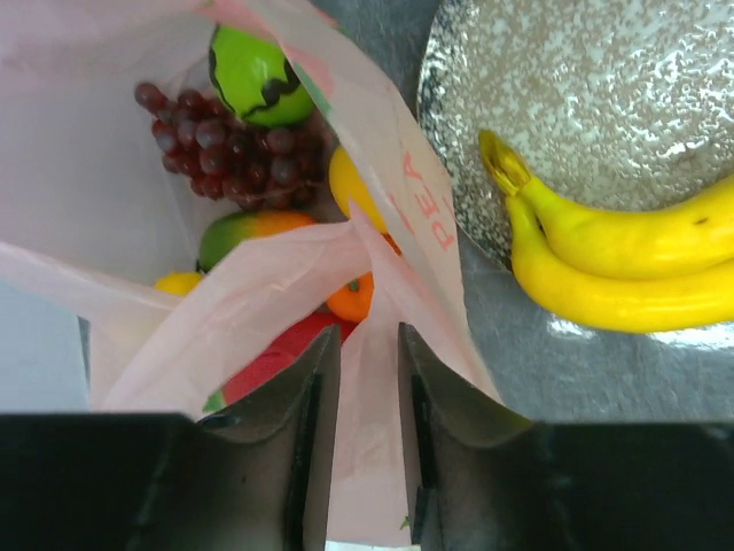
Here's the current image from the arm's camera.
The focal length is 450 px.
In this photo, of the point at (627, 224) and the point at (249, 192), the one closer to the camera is the point at (627, 224).
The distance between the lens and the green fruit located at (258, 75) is 28.7cm.
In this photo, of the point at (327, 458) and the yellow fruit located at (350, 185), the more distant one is the yellow fruit located at (350, 185).
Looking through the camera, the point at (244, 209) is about 35.1cm away.
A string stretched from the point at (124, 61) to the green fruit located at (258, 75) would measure 11.7cm.
